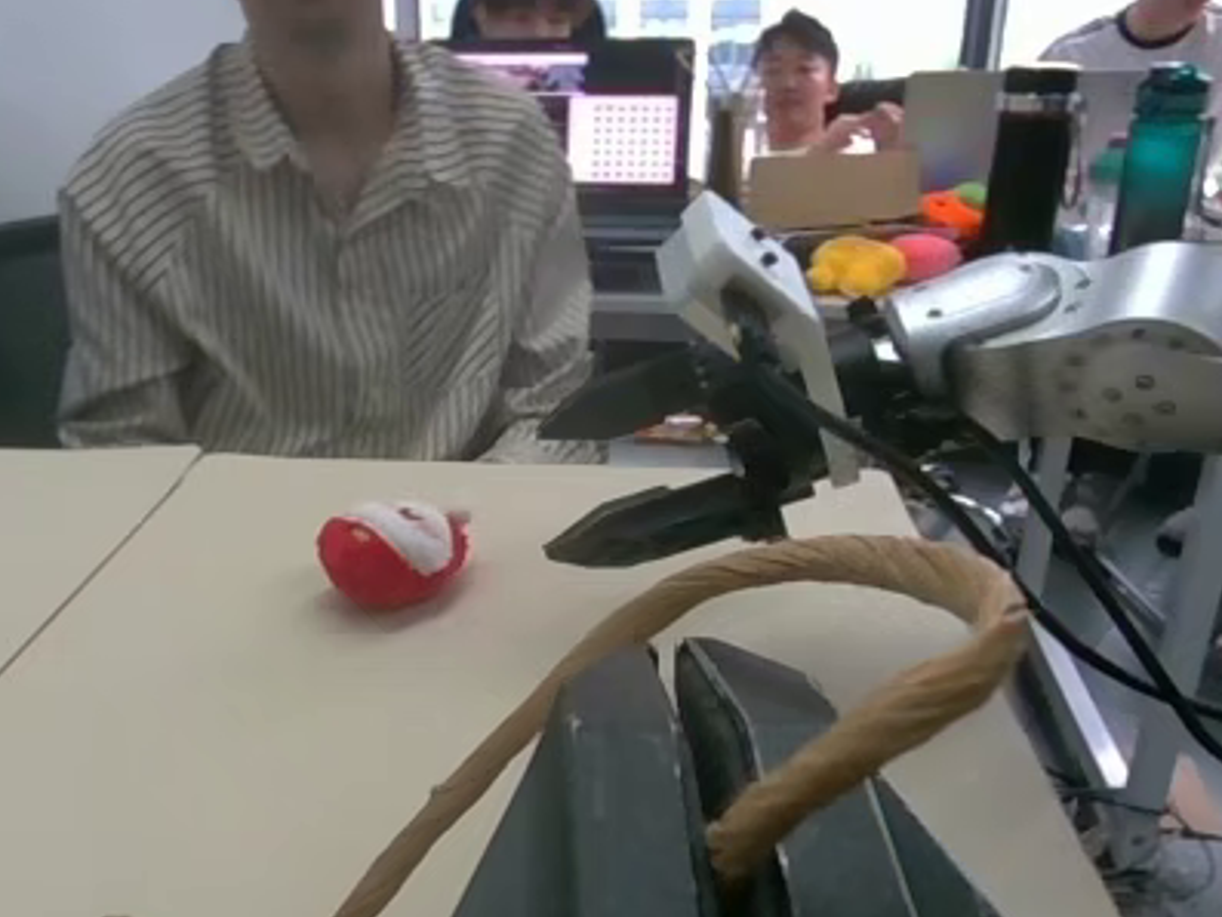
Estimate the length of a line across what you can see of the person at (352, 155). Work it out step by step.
Physical span ~ 35.0 cm
Opposite edges: (81, 155), (561, 155)
Span in pixels = 561 - 81 = 480 px
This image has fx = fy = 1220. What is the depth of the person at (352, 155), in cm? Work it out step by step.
Distance from the camera = focal length * physical span / span in pixels = 1220 * 35.0 / 480 = 89.0 cm
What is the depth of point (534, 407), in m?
0.92
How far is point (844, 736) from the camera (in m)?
0.07
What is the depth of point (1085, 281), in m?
0.40
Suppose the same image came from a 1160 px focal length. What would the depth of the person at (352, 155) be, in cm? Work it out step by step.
Distance from the camera = focal length * physical span / span in pixels = 1160 * 35.0 / 480 = 84.6 cm
